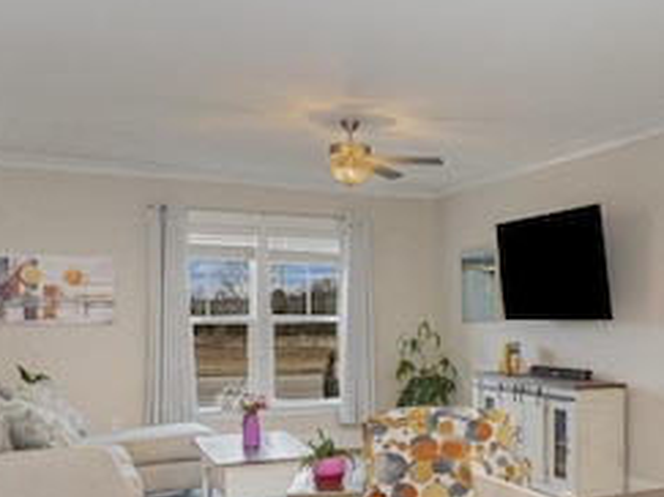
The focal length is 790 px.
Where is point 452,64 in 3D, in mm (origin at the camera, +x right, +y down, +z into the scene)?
(625, -907, 3989)

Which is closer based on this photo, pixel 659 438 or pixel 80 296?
pixel 659 438

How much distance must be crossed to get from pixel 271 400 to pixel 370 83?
152 inches

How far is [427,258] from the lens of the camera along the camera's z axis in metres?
7.90

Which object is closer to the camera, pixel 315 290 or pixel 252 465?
pixel 252 465

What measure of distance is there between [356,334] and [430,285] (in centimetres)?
95

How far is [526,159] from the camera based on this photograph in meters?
6.14

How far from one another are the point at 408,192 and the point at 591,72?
12.7 ft

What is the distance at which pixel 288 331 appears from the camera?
24.7 ft

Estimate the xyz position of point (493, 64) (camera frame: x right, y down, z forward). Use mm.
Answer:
(825, -911, 3954)

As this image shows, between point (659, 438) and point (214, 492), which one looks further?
point (214, 492)

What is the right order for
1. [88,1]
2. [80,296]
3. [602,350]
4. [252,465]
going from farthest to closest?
[80,296]
[602,350]
[252,465]
[88,1]

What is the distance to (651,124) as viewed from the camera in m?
4.84

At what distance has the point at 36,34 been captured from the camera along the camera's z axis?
13.0 ft

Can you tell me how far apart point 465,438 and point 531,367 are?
292 centimetres

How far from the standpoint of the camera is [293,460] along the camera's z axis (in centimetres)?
454

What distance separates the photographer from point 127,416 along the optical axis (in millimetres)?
6818

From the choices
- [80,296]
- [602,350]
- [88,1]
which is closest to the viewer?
[88,1]

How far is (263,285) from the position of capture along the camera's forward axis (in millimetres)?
7434

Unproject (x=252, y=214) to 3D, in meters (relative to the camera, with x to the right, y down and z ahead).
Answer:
(-0.62, -0.27, 7.37)

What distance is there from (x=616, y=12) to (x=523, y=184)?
3.26 m

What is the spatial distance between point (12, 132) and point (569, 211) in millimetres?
3817

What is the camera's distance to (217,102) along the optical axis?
493 centimetres
